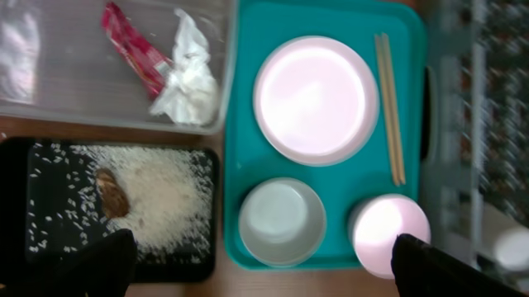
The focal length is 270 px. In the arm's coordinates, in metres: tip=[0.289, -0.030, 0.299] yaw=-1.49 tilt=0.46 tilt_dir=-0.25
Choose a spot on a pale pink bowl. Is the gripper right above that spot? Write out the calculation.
Pale pink bowl: pixel (315, 90)
Where the gripper would land: (231, 167)
Gap right in the image ≈ 0.124 m
Gap up in the image ≈ 0.116 m
Image right, in the arm's axes = (cos(yaw), sin(yaw)) = (cos(-1.49), sin(-1.49)) = (0.081, -0.997)
Image up, in the arm's axes = (-sin(yaw), cos(yaw)) = (0.997, 0.081)
Move = gap right × image right + gap up × image up = 0.124 × (0.081, -0.997) + 0.116 × (0.997, 0.081) = (0.126, -0.114) m
Goal = tip + move = (0.289, -0.030) + (0.126, -0.114) = (0.415, -0.144) m
Distance to move = √(0.126² + (-0.114)²) = 0.170 m
Lined up (within 0.02 m)? 0.170 ≥ 0.02, so no
